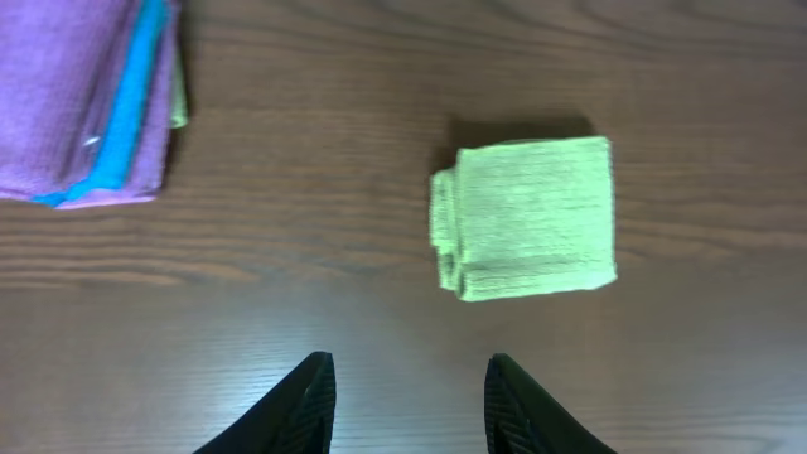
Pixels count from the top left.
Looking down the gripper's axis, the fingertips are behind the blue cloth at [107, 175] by 18.7 cm.
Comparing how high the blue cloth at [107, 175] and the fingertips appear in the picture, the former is higher.
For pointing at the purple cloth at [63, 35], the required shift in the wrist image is up.
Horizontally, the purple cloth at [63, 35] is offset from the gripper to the left.
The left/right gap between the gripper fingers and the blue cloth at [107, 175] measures 19.9 cm left.
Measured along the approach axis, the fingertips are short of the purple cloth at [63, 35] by 17.8 cm.
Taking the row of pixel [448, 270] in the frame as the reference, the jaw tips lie below it.
